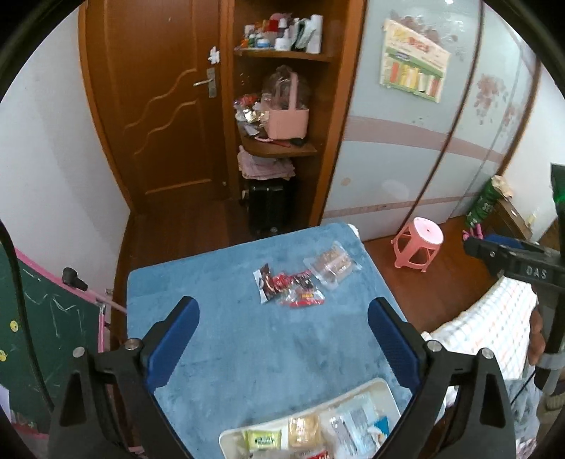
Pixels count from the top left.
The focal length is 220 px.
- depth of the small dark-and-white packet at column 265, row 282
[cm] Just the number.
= 49.9
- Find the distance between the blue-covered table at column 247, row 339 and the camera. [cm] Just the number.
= 42.0
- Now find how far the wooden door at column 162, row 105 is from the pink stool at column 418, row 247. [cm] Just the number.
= 177.6
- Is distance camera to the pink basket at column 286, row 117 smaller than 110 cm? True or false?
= True.
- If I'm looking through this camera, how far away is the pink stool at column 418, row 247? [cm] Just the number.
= 117.3
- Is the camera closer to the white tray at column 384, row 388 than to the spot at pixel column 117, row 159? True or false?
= True.
